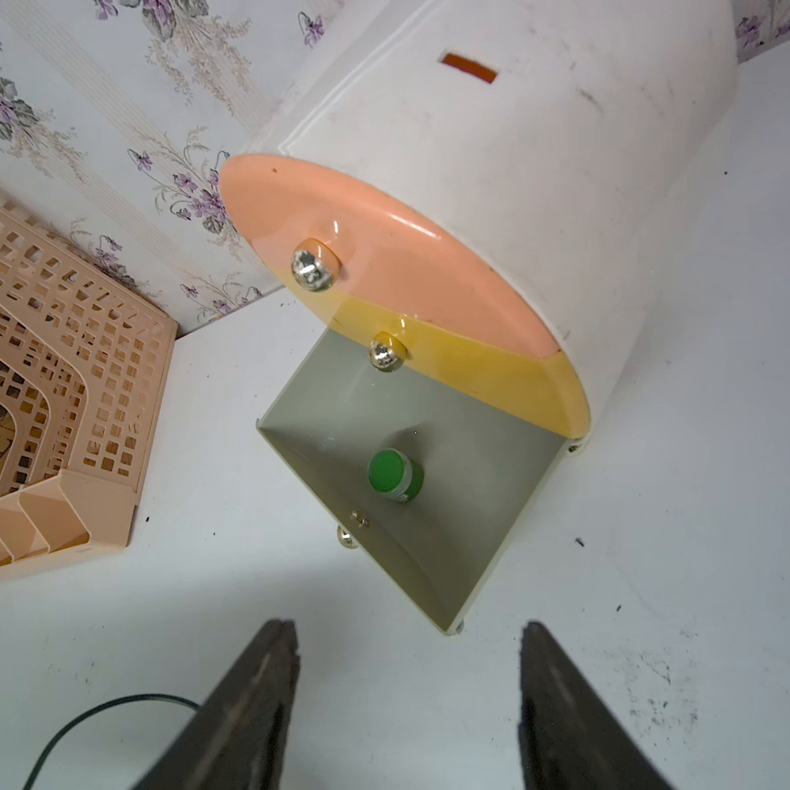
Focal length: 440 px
Input: Quick one: fingertip distance to the peach drawer at pixel (372, 226)?
(1) 45 millimetres
(2) 75 millimetres
(3) 124 millimetres
Output: 3
